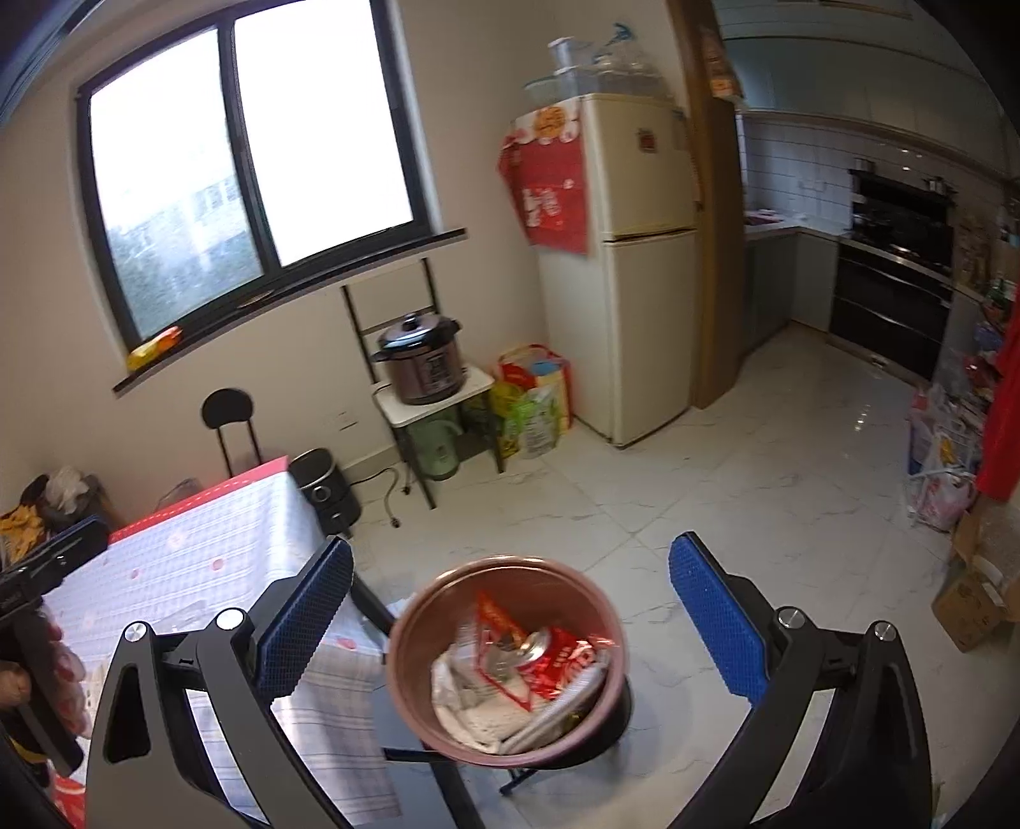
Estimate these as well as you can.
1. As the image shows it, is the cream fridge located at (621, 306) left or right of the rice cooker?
right
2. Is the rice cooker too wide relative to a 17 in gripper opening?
nope
